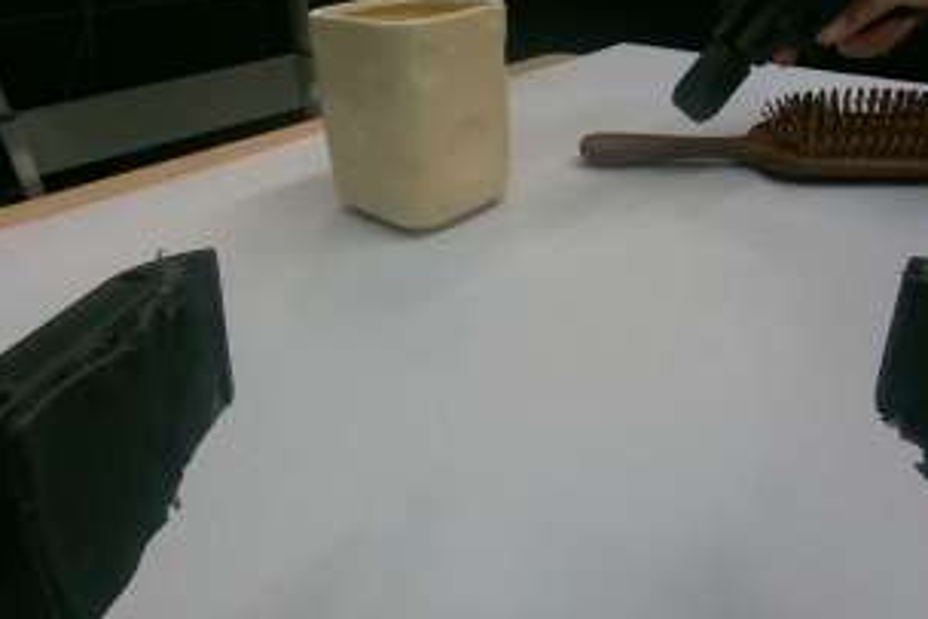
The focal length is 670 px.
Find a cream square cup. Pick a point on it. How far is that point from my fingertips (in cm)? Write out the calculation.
Where the fingertips would meet: pixel (547, 297), depth ≈ 11.4 cm
Cream square cup: pixel (407, 47), depth ≈ 30.2 cm
Forward = object depth - fingertip depth = 30.2 - 11.4 = 18.8 cm
Right of the fingertips ≈ -4.8 cm
Down from the fingertips ≈ -10.2 cm
Distance = √(forward² + right² + down²) = √(18.8² + (-4.8)² + (-10.2)²) = 21.9 cm
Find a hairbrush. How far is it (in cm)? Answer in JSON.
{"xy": [853, 135], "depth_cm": 39.5}
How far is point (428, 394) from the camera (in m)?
0.242
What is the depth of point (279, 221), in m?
0.380
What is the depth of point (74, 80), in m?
1.617
